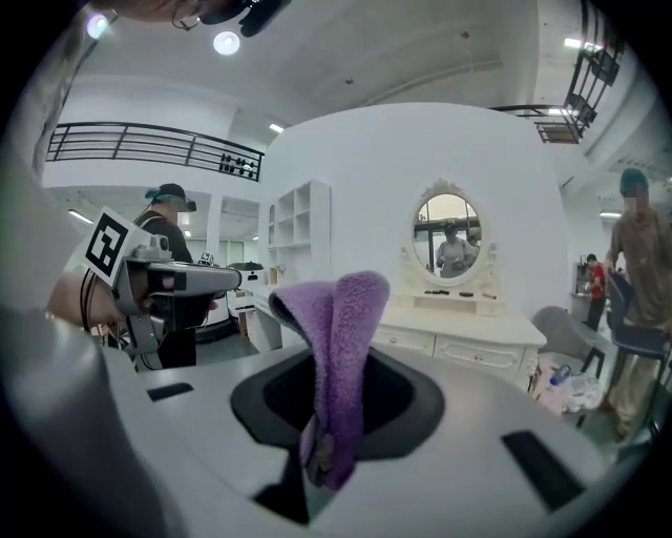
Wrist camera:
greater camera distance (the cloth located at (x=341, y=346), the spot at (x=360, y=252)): spot at (x=360, y=252)
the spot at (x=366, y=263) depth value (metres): 1.3
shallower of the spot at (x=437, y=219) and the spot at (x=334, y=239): spot at (x=437, y=219)
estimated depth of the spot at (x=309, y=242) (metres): 1.5
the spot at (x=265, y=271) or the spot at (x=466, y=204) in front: spot at (x=466, y=204)
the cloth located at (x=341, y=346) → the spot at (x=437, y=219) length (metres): 1.2
